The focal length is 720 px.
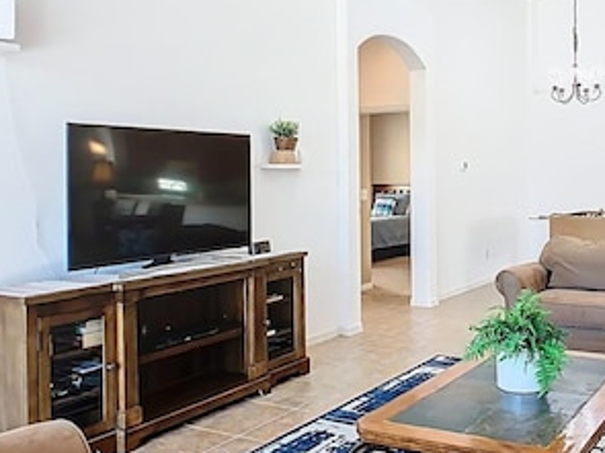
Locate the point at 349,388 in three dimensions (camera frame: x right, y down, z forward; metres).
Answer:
(0.31, 0.99, 4.48)

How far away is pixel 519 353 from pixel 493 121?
19.6 feet

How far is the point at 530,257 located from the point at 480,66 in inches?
111

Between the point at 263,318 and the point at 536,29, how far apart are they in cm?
649

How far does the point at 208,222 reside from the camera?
14.5 feet

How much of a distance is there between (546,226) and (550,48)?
240cm

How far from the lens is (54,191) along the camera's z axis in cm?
389

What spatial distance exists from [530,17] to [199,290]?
6642mm

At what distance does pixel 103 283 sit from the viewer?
11.7ft

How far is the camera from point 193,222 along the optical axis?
4.31 m

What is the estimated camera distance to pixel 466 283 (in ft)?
25.4

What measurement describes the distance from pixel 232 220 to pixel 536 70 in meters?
6.11

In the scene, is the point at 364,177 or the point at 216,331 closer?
the point at 216,331

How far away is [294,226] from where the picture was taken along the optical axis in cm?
545

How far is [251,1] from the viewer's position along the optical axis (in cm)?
494

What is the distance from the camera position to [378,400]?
4183 mm

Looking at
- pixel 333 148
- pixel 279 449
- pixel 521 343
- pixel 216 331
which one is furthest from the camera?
pixel 333 148

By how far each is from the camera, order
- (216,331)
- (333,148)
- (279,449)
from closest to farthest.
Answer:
(279,449), (216,331), (333,148)

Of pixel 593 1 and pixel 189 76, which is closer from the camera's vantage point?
pixel 189 76

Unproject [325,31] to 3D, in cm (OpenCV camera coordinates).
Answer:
(19, -153, 560)

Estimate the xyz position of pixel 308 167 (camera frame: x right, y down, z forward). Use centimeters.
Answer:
(7, -46, 555)

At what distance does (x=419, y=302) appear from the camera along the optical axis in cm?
706

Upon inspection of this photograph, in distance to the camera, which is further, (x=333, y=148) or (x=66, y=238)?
(x=333, y=148)
